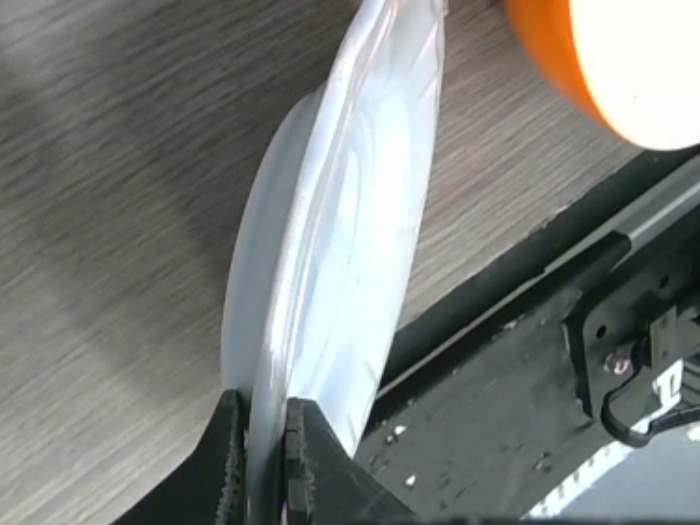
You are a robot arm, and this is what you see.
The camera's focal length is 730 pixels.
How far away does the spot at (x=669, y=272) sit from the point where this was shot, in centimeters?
32.8 cm.
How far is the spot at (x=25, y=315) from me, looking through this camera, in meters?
0.180 m.
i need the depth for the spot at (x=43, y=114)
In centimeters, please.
16.8 cm.
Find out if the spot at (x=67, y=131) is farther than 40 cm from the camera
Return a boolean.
False
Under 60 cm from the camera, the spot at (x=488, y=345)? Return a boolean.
True
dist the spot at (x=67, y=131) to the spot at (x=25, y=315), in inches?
1.9 in.
